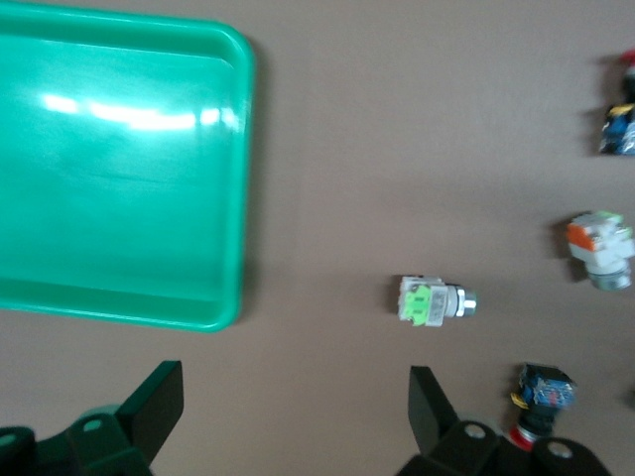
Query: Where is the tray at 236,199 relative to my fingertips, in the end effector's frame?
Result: 5.7 centimetres left / 8.3 centimetres up / 15.2 centimetres forward.
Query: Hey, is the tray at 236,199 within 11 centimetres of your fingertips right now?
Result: Nope.
